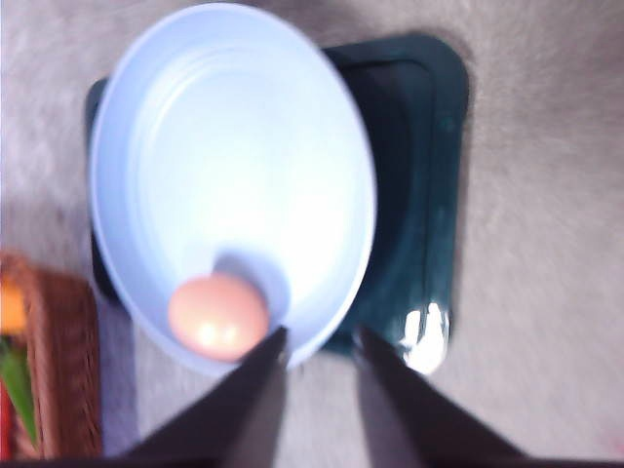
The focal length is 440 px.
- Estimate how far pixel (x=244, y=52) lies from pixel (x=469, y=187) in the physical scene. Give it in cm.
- About 13.1 centimeters.
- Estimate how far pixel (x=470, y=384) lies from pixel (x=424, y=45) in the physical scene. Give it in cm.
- About 15.9 centimeters.
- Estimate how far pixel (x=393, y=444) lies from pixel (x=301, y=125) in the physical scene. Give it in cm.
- About 17.3 centimeters.
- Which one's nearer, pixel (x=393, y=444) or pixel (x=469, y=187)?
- Pixel (x=393, y=444).
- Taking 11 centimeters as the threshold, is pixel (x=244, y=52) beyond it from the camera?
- Yep.
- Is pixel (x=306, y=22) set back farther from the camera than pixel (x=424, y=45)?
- Yep.
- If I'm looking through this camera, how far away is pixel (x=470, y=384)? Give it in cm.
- About 21.4 centimeters.
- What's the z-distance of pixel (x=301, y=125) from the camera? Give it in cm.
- About 22.5 centimeters.
